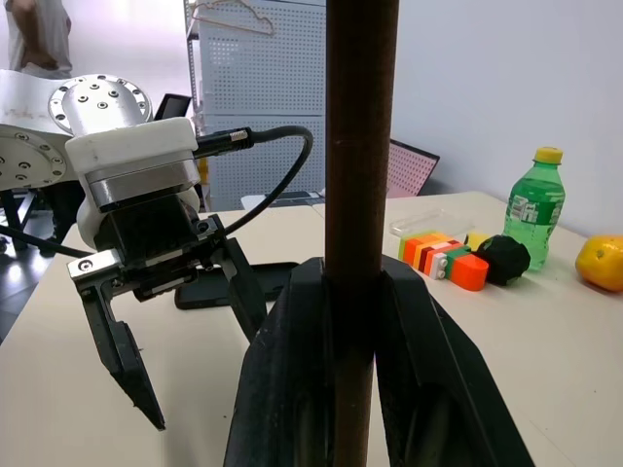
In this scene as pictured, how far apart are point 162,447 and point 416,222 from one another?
486 mm

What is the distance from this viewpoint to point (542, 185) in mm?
470

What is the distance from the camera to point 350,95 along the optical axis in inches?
2.72

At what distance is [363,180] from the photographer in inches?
2.89

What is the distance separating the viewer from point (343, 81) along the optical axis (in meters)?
0.069

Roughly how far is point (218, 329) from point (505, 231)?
1.254ft

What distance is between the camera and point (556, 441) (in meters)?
0.263

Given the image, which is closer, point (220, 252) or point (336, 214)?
point (336, 214)

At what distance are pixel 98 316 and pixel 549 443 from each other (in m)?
0.295

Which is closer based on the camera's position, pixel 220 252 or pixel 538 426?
pixel 220 252

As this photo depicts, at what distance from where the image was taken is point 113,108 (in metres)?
0.216

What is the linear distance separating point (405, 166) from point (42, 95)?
0.814 m

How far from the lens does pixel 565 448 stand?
0.259 meters

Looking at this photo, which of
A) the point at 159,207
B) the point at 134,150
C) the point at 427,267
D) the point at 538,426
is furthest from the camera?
the point at 427,267

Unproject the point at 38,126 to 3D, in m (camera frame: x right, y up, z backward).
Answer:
(-0.151, 0.059, -0.209)

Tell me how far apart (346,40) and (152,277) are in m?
0.178

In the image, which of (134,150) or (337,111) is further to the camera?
(134,150)

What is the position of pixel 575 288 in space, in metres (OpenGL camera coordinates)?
(0.319, -0.066, -0.461)

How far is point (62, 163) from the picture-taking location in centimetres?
22.6

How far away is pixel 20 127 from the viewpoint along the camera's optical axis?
8.04 inches

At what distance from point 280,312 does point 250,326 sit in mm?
130

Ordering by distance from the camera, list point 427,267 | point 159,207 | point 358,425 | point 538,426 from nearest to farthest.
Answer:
point 358,425 < point 159,207 < point 538,426 < point 427,267

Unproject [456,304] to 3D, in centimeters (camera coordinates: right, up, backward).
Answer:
(15.9, -7.7, -42.2)
